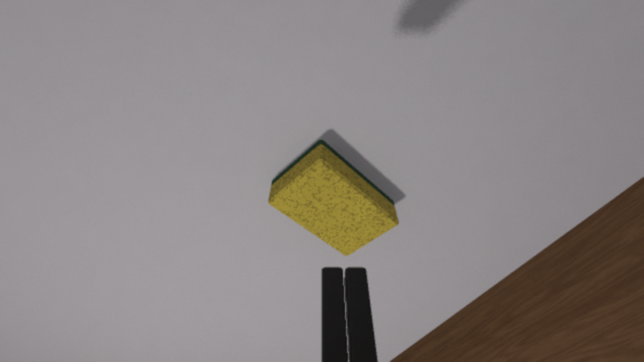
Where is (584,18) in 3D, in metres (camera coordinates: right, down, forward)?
(0.162, -0.101, 0.212)

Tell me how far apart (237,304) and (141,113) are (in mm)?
251

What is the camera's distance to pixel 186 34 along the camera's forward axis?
21.7 centimetres

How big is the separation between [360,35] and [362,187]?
0.361 ft

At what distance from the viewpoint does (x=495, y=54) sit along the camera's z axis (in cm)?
22.5

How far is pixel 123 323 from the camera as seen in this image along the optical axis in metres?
0.430

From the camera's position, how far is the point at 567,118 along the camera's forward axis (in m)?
0.254

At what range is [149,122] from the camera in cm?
25.5

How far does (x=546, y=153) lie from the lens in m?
0.274

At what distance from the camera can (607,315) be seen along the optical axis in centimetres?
52.1

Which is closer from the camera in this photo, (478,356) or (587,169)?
(587,169)

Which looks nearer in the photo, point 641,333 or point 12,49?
point 12,49

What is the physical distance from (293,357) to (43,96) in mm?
427

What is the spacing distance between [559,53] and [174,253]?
36.6cm

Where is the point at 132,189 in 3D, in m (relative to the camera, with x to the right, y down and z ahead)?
(-0.164, 0.007, 0.296)

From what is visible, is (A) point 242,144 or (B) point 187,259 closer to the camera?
(A) point 242,144

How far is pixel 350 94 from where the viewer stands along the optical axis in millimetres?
242

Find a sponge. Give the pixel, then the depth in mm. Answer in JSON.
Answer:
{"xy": [332, 199], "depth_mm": 265}
